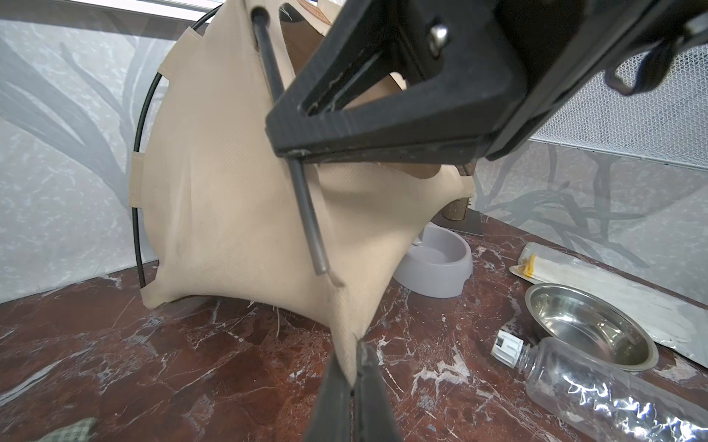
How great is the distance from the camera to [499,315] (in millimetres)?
390

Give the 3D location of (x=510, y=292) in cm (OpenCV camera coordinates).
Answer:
(27.7, 12.0, 43.5)

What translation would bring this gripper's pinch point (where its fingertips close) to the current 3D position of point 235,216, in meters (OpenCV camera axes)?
(-0.062, -0.052, 0.035)

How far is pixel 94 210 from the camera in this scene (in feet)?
1.40

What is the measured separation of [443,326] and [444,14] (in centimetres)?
37.4

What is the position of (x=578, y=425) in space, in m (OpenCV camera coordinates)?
(0.233, 0.199, 0.254)

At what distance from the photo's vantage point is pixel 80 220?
0.42 metres

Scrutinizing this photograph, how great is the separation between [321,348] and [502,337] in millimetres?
223

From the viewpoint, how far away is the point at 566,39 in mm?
47

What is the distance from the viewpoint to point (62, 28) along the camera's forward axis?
341 mm

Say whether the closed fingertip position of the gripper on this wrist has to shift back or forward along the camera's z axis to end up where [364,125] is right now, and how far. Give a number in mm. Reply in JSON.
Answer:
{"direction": "back", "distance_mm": 18}

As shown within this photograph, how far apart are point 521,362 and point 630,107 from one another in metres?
0.55

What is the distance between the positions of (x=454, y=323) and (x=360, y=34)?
1.256ft

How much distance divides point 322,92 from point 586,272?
0.61 metres

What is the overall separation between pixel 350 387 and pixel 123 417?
0.33 metres

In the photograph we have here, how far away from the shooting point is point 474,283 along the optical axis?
0.45 meters

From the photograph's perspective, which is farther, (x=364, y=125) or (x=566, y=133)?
(x=566, y=133)

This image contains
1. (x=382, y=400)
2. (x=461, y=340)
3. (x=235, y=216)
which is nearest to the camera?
(x=382, y=400)

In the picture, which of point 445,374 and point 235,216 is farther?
point 445,374

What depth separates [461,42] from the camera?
0.06m

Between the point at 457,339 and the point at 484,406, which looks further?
the point at 457,339

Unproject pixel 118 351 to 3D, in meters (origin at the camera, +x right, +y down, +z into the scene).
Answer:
(-0.294, 0.156, 0.312)

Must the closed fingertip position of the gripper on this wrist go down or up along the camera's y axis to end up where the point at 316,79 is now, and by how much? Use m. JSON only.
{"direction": "up", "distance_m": 0.096}

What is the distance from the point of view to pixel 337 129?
0.08m

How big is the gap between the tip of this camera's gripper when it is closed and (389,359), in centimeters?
25.7

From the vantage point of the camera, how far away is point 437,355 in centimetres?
32.5

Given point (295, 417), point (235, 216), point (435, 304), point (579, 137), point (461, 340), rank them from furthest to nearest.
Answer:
point (579, 137), point (435, 304), point (461, 340), point (295, 417), point (235, 216)
